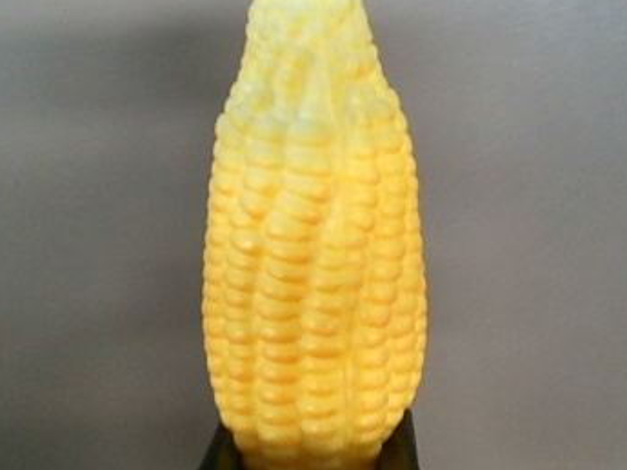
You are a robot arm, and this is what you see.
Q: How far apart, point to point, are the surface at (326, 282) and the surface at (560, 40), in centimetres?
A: 14.8
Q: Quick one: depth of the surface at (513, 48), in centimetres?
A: 22.9
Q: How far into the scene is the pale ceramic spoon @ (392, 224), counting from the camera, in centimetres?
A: no pale ceramic spoon in view
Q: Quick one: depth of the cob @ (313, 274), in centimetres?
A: 12.5
